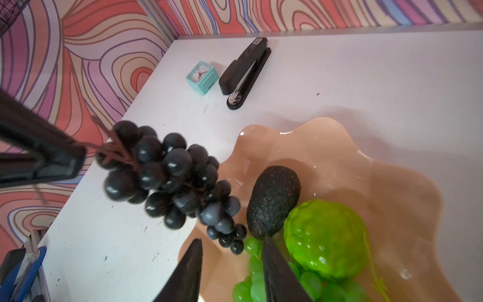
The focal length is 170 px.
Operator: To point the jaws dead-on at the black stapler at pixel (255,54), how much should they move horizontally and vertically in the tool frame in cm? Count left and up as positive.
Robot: (-5.1, 9.4)
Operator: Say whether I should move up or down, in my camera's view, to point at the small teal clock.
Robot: up
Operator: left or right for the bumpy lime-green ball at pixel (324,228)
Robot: right
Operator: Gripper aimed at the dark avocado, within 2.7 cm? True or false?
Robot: False.
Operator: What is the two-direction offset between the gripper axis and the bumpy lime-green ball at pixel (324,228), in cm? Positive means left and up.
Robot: (-8.1, -3.4)
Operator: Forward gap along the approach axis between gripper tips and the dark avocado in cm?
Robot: 8.5
